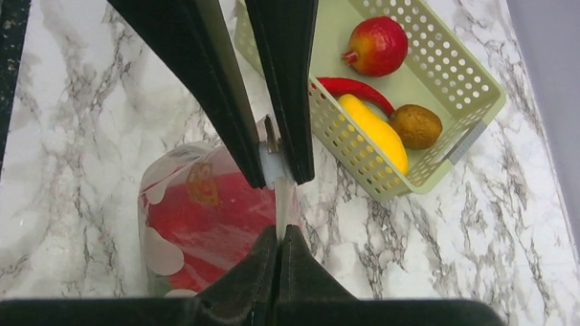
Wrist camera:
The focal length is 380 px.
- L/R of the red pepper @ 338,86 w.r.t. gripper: right
